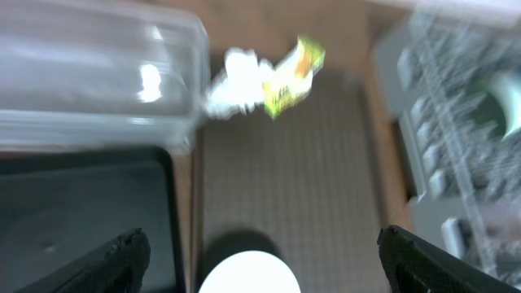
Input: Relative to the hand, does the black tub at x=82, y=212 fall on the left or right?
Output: My answer: left.
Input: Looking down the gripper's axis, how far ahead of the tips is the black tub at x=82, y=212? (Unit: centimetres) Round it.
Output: 16 centimeters or so.
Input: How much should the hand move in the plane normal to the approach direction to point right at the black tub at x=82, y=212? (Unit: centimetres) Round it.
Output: Shift 20 centimeters to the left and 13 centimeters down.
